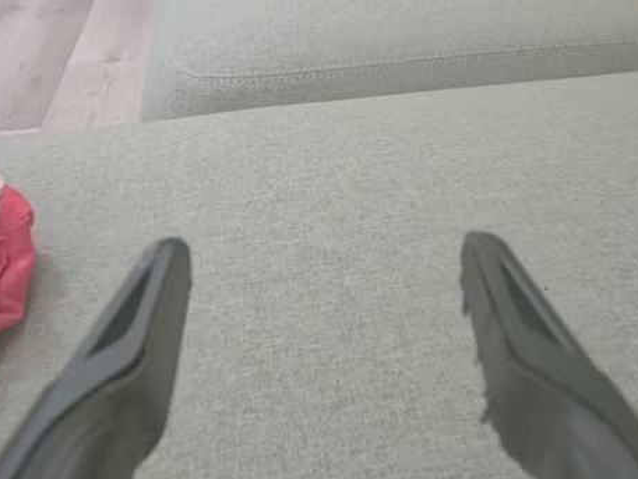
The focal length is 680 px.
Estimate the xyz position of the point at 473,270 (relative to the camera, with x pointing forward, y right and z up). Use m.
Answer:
(0.101, 0.023, -0.004)

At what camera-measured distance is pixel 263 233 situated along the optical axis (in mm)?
323

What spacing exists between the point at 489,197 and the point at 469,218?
0.022m

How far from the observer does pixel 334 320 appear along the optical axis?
27.4 centimetres

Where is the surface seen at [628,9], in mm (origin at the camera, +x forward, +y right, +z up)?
(685, 320, 238)

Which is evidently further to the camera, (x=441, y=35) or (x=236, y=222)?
(x=441, y=35)

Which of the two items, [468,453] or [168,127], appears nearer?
[468,453]

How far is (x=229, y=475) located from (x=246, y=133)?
9.89 inches

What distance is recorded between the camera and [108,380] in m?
0.079

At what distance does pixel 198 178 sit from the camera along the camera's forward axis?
37.3 centimetres

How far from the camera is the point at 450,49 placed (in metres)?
0.630

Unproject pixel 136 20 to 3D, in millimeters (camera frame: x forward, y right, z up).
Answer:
(1802, -492, 591)

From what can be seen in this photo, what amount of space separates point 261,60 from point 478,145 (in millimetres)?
296

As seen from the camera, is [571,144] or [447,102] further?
[447,102]

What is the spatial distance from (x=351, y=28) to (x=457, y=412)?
0.484 m

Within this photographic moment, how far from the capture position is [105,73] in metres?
1.510

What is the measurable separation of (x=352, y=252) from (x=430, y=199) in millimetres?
57

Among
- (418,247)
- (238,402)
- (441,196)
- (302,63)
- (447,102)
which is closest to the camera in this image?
(238,402)

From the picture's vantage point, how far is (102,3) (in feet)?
6.350

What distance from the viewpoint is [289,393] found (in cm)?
24.7

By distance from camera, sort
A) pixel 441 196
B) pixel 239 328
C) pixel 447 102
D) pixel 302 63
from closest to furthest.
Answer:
pixel 239 328, pixel 441 196, pixel 447 102, pixel 302 63

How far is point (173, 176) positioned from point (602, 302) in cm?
22.9

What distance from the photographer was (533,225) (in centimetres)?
31.5
